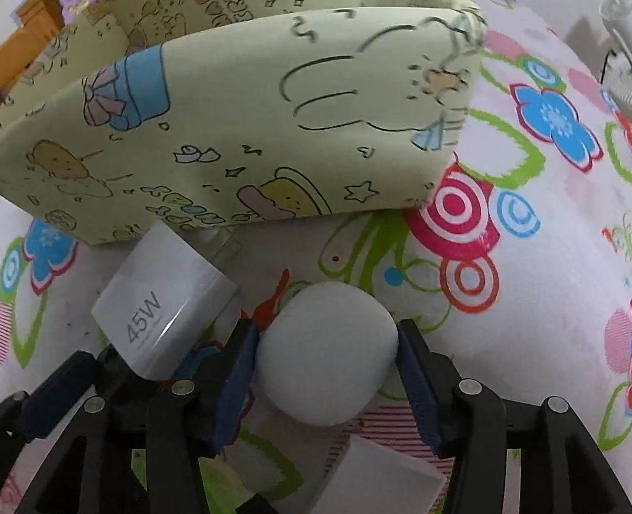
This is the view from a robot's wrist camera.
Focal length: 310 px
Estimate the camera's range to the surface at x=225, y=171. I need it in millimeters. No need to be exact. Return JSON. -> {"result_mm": 99}
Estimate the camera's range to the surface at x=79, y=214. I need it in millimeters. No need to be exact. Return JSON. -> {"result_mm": 112}
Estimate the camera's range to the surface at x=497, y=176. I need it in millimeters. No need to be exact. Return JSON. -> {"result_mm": 144}
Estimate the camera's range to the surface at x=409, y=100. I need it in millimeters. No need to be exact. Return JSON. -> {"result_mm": 75}
